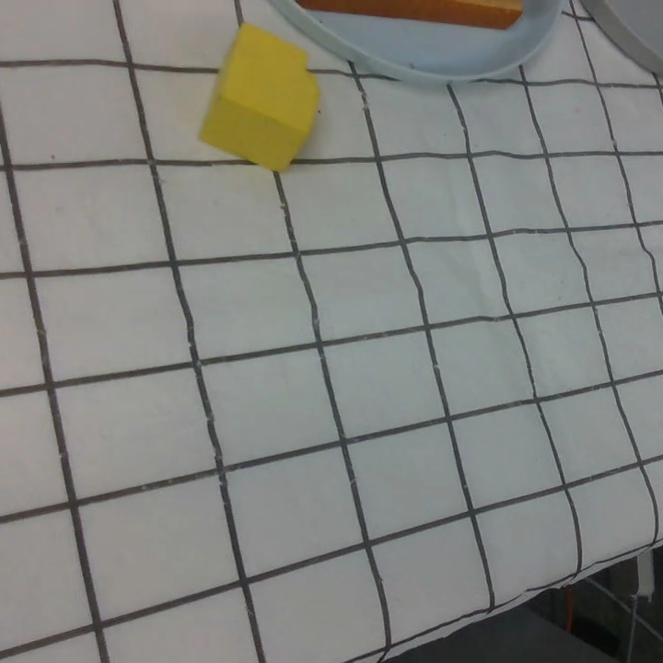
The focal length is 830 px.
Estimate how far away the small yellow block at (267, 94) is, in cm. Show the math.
Real span ≈ 4.6 cm
Endpoints: (240, 156), (290, 43)
Apparent span = √((290 - 240)² + (156 - 43)²) = 124 px
Distance = focal length · real span / apparent span = 830 · 4.6 / 124 = 30.8 cm
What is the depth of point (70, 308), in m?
0.280
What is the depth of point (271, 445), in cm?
30.2
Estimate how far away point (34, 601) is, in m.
0.253
